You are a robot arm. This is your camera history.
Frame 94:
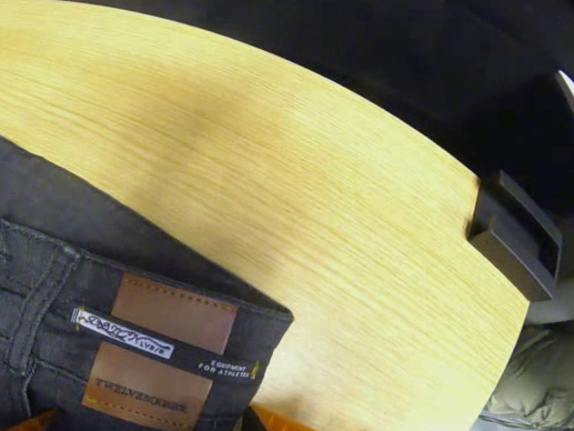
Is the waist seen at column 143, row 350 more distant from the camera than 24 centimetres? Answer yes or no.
no
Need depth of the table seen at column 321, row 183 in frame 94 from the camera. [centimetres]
19.2 centimetres
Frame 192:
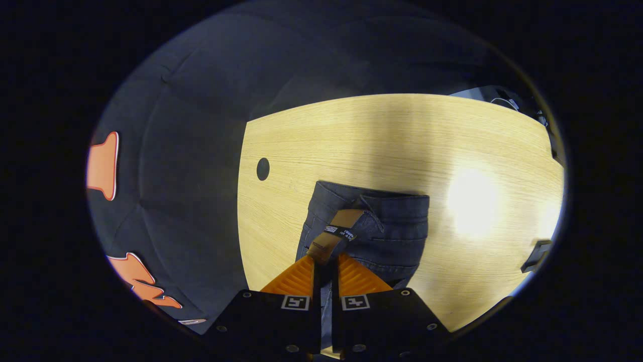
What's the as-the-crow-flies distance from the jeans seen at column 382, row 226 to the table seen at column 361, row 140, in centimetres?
13.1 centimetres
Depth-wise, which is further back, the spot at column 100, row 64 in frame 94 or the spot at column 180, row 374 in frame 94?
the spot at column 100, row 64 in frame 94
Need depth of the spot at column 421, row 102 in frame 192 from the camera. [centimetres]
15.5 centimetres
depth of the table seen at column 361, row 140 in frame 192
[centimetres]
21.1 centimetres
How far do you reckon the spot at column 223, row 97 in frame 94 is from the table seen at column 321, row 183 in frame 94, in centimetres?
7.9 centimetres
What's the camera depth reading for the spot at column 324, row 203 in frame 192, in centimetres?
24.0 centimetres
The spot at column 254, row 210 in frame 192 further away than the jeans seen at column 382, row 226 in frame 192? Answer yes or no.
yes
